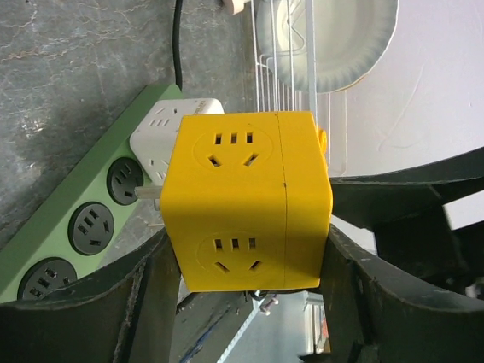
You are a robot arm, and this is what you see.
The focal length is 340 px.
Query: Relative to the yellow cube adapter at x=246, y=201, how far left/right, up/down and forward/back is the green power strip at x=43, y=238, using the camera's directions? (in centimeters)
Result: left: 12.4 cm; down: 2.6 cm; forward: 8.7 cm
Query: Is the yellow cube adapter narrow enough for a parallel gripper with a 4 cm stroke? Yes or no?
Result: no
